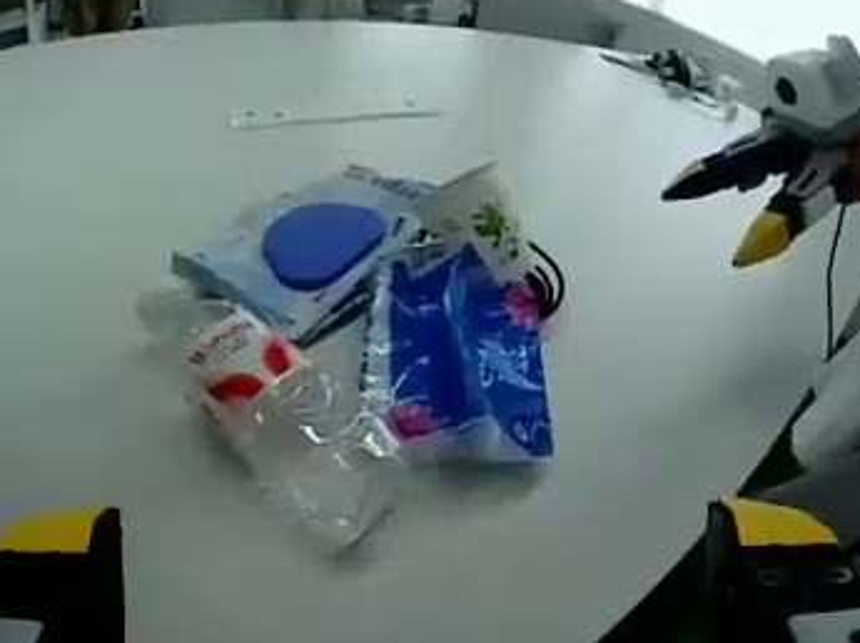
Prompt: Distance between the blue tissue pack at x=452, y=372 and the blue disc at x=312, y=242 please
In millimetres, please.
Response: Somewhere around 161 millimetres.

Prompt: Which object, the blue tissue pack at x=452, y=372 or the blue disc, has more distance to the camera?
Response: The blue disc is deeper.

Prompt: Can I get the width of the blue tissue pack at x=452, y=372? In millimetres, please.
Response: Roughly 108 millimetres.

